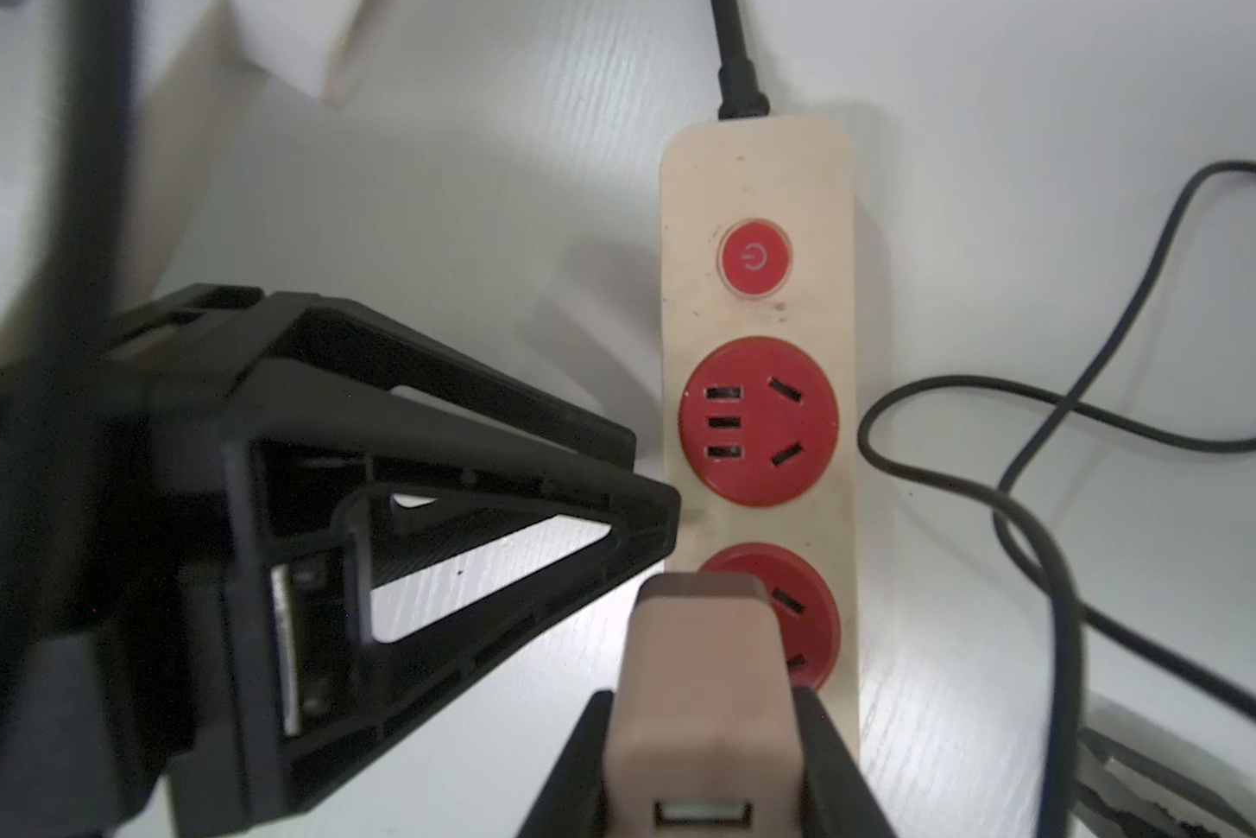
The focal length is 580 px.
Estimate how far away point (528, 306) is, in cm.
18.1
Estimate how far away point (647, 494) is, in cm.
12.7
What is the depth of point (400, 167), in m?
0.189
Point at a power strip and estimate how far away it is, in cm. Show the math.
Position in the image: (753, 178)
Edges: (665, 435), (851, 432)
Span in the image = sqrt((851 - 665)^2 + (435 - 432)^2) = 186 px
True span: about 4.5 cm
Distance = focal length * true span / span in the image = 580 * 4.5 / 186 = 14.0 cm
